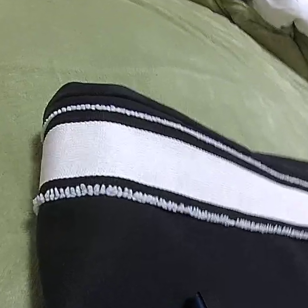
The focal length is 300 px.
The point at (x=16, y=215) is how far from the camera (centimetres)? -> approx. 12 centimetres
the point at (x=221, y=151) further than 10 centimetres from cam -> yes
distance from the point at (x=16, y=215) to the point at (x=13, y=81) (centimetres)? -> approx. 10 centimetres
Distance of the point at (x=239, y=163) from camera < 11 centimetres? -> no
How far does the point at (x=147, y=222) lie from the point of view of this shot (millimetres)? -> approx. 122 millimetres
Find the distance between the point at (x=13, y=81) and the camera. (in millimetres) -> approx. 175 millimetres
